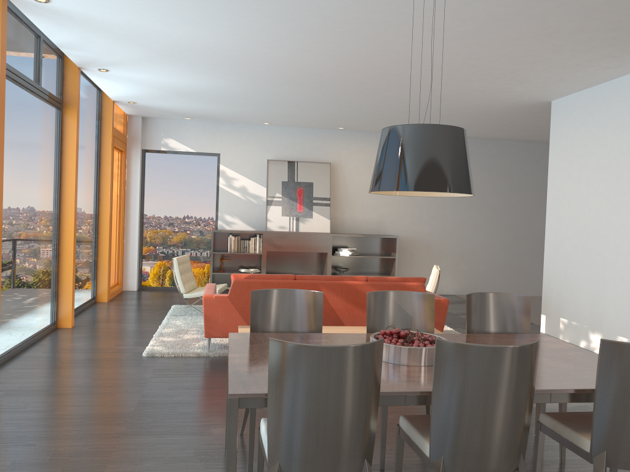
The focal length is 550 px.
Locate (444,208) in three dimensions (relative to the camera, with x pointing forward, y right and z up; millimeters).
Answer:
(10869, 2580, 451)

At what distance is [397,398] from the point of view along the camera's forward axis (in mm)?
2395

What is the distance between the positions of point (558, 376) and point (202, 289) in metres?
5.75

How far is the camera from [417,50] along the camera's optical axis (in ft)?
17.7

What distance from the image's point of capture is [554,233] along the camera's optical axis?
23.7 feet

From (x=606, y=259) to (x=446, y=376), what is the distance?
484cm

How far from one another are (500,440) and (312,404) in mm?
824

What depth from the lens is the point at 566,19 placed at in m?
4.45

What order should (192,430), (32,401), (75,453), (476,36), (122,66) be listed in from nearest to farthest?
(75,453), (192,430), (32,401), (476,36), (122,66)

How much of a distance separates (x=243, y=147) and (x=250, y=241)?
6.02ft

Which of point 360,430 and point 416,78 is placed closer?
point 360,430

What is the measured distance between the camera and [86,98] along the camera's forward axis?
7.67m

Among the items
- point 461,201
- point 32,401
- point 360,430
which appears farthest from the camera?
point 461,201

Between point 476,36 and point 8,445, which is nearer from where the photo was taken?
point 8,445

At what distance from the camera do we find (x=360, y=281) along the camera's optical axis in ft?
18.8

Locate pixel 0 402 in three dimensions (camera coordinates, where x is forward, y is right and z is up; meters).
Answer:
(4.03, -2.32, -1.26)

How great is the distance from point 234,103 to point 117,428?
574cm

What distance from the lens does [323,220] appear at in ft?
33.3

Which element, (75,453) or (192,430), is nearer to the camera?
(75,453)

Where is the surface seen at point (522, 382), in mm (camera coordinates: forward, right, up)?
(2260, 860, -627)

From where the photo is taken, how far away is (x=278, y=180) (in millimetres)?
10136

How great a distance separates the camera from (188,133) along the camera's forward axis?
33.0 ft

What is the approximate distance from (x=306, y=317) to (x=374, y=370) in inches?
56.9
